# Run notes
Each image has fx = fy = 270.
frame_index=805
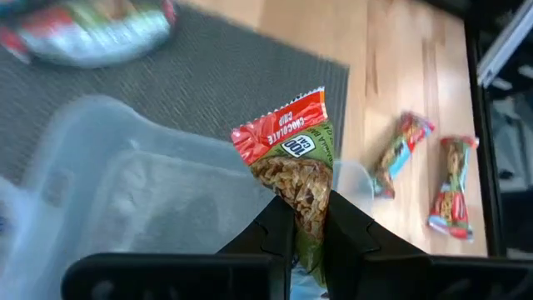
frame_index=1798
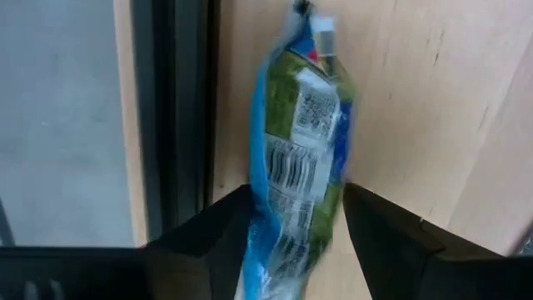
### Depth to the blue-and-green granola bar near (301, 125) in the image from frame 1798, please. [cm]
Approximately 8.6 centimeters

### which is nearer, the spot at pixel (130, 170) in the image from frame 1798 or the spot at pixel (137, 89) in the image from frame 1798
The spot at pixel (137, 89) in the image from frame 1798

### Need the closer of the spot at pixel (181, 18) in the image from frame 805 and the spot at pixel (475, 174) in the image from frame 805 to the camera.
The spot at pixel (181, 18) in the image from frame 805

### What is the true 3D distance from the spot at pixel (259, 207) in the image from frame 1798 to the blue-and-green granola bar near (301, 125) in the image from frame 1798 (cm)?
Approximately 3.3 centimeters

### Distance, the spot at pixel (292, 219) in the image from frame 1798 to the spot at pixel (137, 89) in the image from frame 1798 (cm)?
Approximately 7.5 centimeters

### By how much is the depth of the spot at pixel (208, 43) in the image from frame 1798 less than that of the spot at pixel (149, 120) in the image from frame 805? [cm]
13.6 centimeters

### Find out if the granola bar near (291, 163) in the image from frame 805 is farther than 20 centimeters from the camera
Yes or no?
No

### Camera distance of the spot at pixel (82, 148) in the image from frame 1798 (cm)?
Approximately 12.3 centimeters

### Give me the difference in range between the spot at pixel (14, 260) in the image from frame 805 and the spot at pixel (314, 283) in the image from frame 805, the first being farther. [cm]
Approximately 8.5 centimeters

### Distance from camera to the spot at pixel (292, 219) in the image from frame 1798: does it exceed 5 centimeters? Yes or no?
Yes

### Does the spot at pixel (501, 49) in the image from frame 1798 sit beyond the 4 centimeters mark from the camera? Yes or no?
Yes

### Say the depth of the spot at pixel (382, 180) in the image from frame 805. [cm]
Approximately 27.2 centimeters

